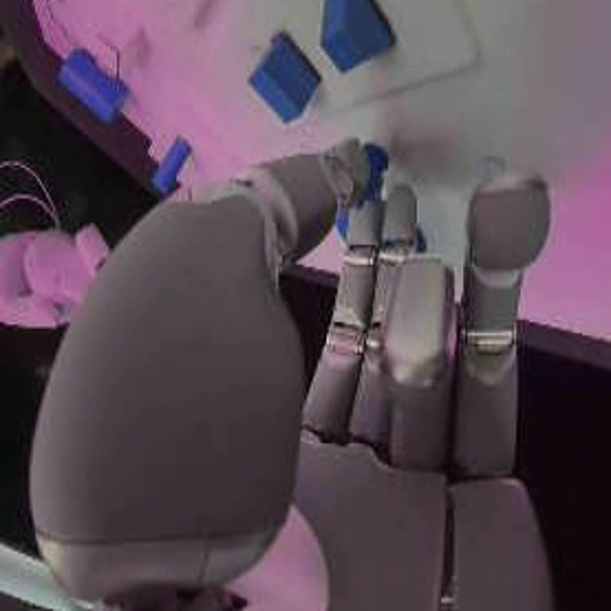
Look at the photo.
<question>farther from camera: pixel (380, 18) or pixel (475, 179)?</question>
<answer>pixel (475, 179)</answer>
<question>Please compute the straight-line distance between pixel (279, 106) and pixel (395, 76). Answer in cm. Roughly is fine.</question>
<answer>4 cm</answer>
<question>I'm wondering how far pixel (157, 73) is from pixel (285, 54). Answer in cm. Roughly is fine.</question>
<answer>13 cm</answer>
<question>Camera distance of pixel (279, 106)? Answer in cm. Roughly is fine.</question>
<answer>10 cm</answer>
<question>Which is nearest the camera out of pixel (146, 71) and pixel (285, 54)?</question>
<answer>pixel (285, 54)</answer>
